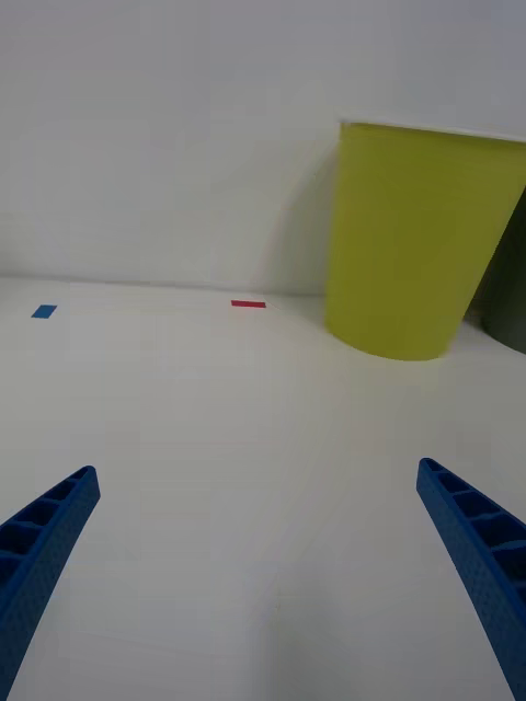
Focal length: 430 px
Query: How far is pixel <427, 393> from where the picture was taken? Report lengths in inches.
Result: 16.8in
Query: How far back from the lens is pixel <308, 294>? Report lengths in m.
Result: 0.626m
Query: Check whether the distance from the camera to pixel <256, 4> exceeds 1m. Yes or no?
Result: no
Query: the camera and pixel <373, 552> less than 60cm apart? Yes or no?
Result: yes
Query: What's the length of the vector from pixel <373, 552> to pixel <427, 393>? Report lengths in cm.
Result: 21.2cm
